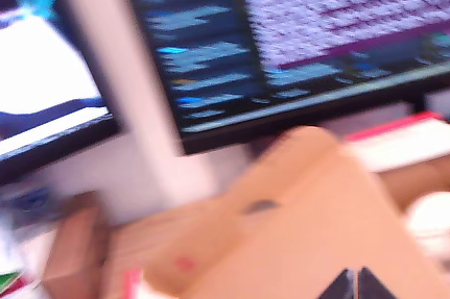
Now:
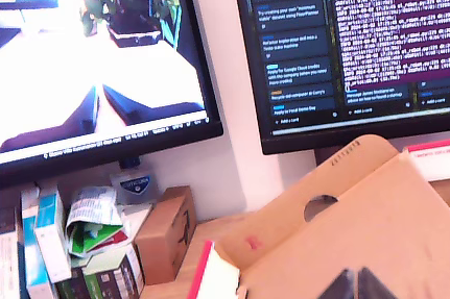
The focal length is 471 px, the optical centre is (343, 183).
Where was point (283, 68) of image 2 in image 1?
[192, 50]
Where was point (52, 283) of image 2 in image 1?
out of view
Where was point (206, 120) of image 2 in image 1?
[102, 116]
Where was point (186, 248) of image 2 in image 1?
[104, 269]
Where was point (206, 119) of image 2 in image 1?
[102, 114]
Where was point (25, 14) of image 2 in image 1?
out of view
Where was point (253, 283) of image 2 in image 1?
out of view
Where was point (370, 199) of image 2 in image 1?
[317, 210]
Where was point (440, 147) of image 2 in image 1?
[386, 132]
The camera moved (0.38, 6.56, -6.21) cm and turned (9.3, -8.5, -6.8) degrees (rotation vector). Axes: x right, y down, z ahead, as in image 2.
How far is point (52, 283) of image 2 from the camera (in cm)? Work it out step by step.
Match in image 1: out of view, so can't triangulate
Estimated depth ≈ 41.7 cm
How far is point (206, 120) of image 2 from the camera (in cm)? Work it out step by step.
Match in image 1: (102, 116)
Lens distortion: small
Without the rotation = (102, 116) rotated by (-9.3, 8.5, 6.8) degrees = (191, 173)
Disparity in y = 173 − 120 = 53 px
Pixels from centre = 173 − 183 = -10 px
Depth = (focal length × move down − pixels from centre × move ahead) ÷ disparity = (471 × 6.56 − (-10) × (-6.21)) ÷ 53 = (3089.76 − 62.1) ÷ 53 = 3027.66 ÷ 53 = 57.1 cm
